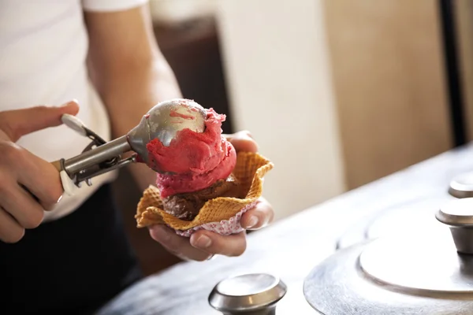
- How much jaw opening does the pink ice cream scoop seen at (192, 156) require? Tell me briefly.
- Roughly 2.6 in.
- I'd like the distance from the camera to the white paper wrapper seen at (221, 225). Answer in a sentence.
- Its depth is about 33.1 in.
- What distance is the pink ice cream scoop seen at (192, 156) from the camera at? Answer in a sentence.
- It's 31.5 in away.
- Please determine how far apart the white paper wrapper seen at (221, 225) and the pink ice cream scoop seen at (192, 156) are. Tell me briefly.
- Approximately 3.0 in.
